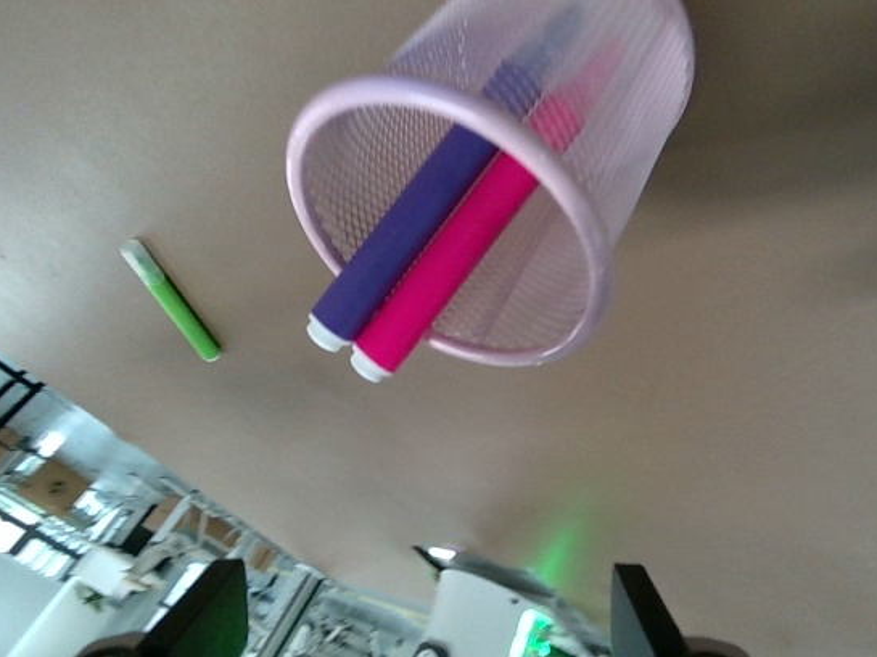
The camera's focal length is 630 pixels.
1. if the hand moves 2 centimeters straight ahead, does it still fall short of the holder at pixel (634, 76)
a) Yes
b) No
b
2. From the camera, how far is the purple pen at pixel (409, 229)?
a) 7.1 centimeters
b) 14.6 centimeters
b
3. Side of the holder with respect to the end effector: left or right?
a) right
b) left
a
4. To get the holder straight ahead of the gripper, up or down in its camera view?
a) up
b) down
a
5. Could you tell me how far to the left or right the purple pen at pixel (409, 229) is from the fingers?
0.5 centimeters to the left
6. Across and up/down, how far is the magenta pen at pixel (462, 260) from where the TCP is pointing?
a) 0.7 centimeters to the right and 8.2 centimeters up
b) 0.7 centimeters to the right and 8.2 centimeters down
a
7. Camera frame question: should the TCP go up or down to point at the purple pen at pixel (409, 229)?
a) up
b) down
a
